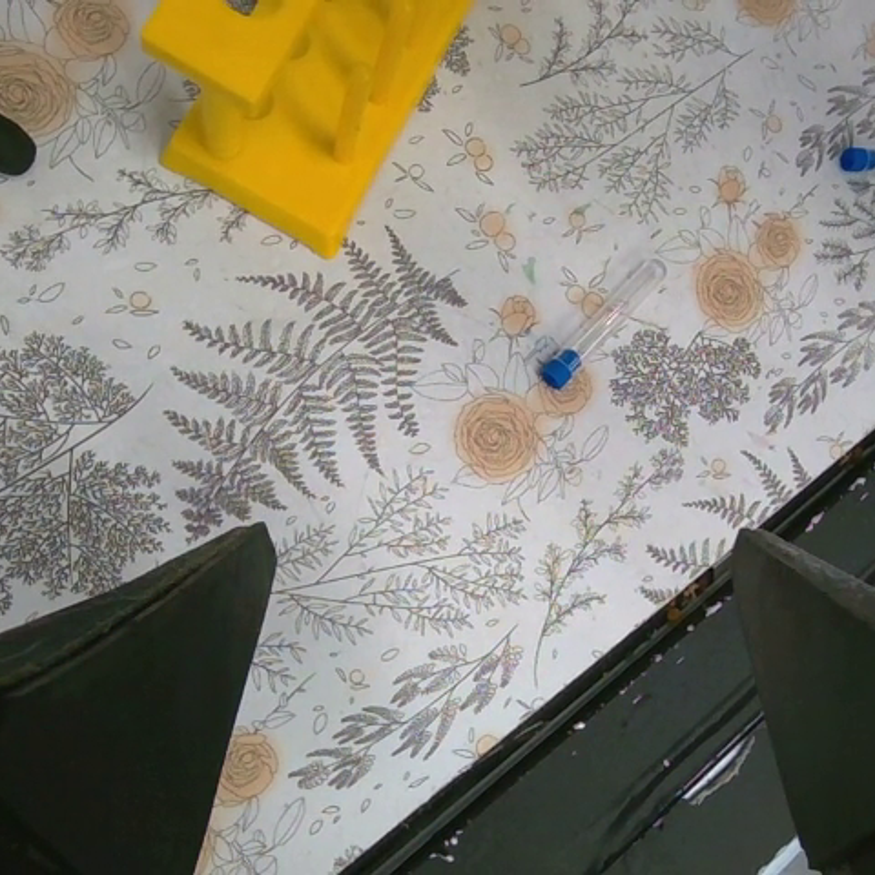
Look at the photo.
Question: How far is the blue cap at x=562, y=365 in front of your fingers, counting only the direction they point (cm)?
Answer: Still 17.6 centimeters.

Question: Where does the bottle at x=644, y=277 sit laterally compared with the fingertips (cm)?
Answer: I'd say 6.8 centimeters to the right.

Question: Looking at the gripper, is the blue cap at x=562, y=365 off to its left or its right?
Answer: The answer is right.

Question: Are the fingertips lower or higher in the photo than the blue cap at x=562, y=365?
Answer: In the photo, the fingertips appear lower than the blue cap at x=562, y=365.

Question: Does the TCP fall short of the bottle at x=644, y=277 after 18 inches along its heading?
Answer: No.

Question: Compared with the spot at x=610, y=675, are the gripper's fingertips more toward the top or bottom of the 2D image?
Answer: The gripper's fingertips are nearer the top of the 2D image than the spot at x=610, y=675.

